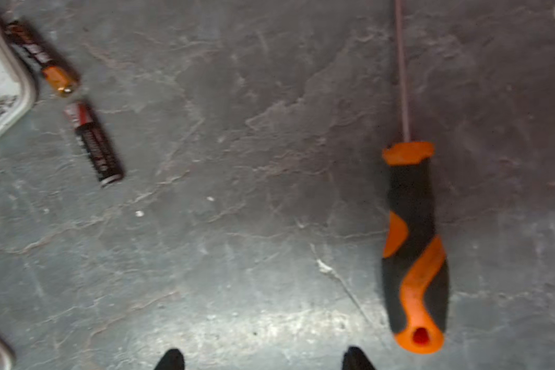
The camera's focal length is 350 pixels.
Query: Which direction, right or left, gets the orange-and-black screwdriver at [412, 244] over to the batteries at [95, 144]?
Result: left
Query: For moving the orange-and-black screwdriver at [412, 244] to the batteries at [95, 144], state the direction in the image: up or down.
Result: up
